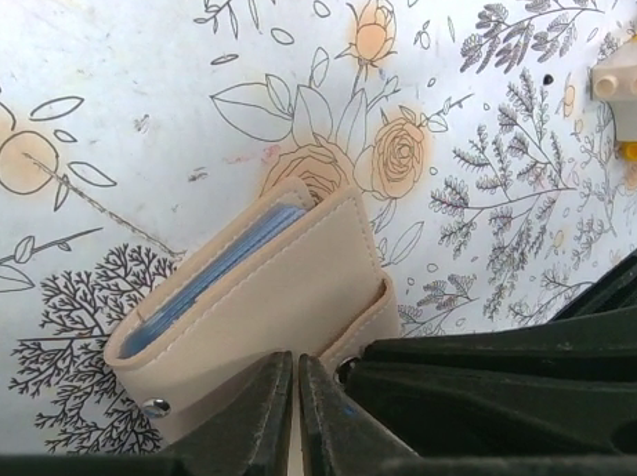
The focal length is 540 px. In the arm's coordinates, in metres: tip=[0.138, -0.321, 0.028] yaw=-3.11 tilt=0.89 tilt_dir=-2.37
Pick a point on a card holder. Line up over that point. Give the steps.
Card holder: at (296, 282)
Spot straight below the gripper: (292, 366)
Error right in the image ~ 0.003 m
Error up in the image ~ 0.023 m
Image right, in the arm's axes = (cos(yaw), sin(yaw)) = (cos(-3.11), sin(-3.11)) = (-1.000, -0.032)
Image up, in the arm's axes = (-sin(yaw), cos(yaw)) = (0.032, -1.000)
Move = error right * image right + error up * image up = 0.003 * (-1.000, -0.032) + 0.023 * (0.032, -1.000) = (-0.002, -0.023) m
New position = tip + move = (0.138, -0.321) + (-0.002, -0.023) = (0.136, -0.344) m
Length of the move = sqrt((-0.002)**2 + (-0.023)**2) = 0.023 m
Lined up already (within 0.02 m)? 0.023 >= 0.02, so no
